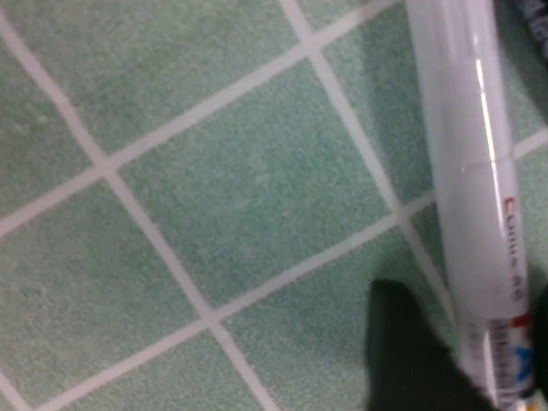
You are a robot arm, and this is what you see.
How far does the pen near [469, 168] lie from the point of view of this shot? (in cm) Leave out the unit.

9.6

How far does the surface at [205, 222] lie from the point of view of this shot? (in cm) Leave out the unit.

10.6

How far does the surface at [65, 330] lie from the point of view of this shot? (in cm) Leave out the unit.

11.0

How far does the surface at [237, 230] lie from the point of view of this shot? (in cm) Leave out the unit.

10.6

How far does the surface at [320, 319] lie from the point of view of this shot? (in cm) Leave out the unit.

11.1

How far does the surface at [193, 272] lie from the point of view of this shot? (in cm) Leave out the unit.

10.8

